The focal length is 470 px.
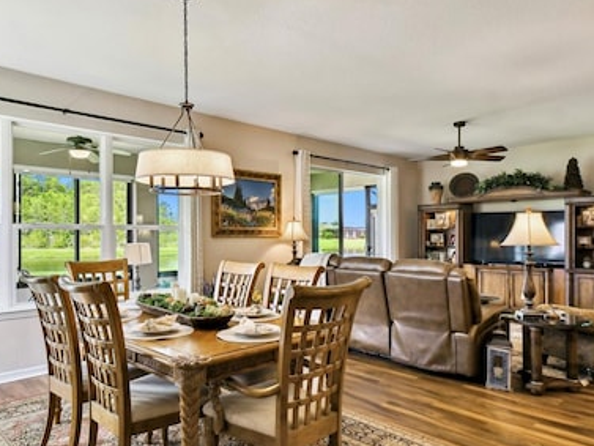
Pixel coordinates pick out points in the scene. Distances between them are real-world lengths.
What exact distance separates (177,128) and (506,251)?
554 cm

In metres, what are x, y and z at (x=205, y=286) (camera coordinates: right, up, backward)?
(-1.03, -0.70, -5.16)

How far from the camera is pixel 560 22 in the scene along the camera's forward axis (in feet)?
10.4

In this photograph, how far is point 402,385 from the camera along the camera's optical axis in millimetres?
3860

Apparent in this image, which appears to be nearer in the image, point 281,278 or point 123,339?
point 123,339

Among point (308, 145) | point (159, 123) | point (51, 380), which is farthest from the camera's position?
point (308, 145)

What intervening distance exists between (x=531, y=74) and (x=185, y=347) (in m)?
3.80

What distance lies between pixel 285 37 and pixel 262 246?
10.3ft

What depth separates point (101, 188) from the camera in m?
4.57

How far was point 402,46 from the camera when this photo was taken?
3.55 m

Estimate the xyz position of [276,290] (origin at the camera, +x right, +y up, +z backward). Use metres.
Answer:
(-0.15, -0.46, -3.18)

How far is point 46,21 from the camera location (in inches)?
119

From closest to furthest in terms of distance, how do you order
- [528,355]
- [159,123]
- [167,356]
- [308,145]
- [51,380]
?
[167,356] < [51,380] < [528,355] < [159,123] < [308,145]

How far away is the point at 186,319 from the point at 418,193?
277 inches

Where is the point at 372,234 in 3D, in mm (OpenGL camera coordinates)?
(1301, -197, -8214)

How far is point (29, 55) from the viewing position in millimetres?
3625

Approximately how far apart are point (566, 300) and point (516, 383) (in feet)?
11.4

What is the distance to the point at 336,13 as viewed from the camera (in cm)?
300

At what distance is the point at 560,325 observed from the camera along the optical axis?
3.72m

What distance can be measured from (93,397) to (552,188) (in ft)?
23.1

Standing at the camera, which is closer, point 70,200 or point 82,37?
point 82,37

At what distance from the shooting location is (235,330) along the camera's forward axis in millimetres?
2305
